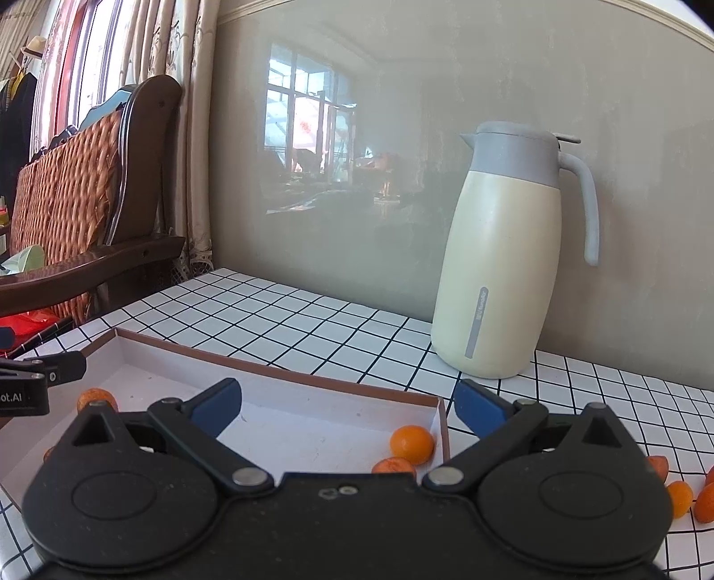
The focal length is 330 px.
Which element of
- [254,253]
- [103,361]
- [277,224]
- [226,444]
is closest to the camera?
[226,444]

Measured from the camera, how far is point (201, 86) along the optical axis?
51.3 centimetres

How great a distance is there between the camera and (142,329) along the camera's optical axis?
1.277 ft

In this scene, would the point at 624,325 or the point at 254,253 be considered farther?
the point at 254,253

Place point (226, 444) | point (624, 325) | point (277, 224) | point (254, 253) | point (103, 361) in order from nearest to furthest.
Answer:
point (226, 444), point (103, 361), point (624, 325), point (277, 224), point (254, 253)

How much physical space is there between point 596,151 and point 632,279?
18.5 centimetres

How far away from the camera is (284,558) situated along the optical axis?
38mm

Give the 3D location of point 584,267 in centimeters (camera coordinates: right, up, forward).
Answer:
(32.6, 4.9, 38.0)

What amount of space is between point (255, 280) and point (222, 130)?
0.325 m

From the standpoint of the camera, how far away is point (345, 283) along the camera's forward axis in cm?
56.3

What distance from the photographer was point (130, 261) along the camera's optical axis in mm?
492

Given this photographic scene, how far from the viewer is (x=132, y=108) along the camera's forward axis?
442 millimetres

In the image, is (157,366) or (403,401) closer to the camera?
(403,401)

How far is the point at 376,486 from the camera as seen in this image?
5.5 cm

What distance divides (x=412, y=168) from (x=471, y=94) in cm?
14.5

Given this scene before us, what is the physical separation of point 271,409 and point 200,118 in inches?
22.71

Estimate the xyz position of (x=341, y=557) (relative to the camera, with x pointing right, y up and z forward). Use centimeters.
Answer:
(-0.1, -3.7, 3.9)

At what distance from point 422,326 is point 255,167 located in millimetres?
416

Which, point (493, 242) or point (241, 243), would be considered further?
point (241, 243)

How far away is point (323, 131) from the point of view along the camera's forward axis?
19.43 inches

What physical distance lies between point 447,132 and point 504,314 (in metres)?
0.270

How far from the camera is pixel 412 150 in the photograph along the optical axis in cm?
44.3

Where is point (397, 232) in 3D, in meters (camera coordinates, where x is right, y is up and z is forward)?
(0.072, 0.107, 0.495)
